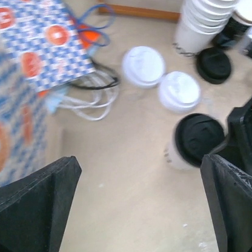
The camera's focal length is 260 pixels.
Prompt: Is the loose black lid at x=214, y=66's width under 160 mm?
Response: yep

Prompt: what depth is the loose black lid at x=214, y=66 at
Response: 582 mm

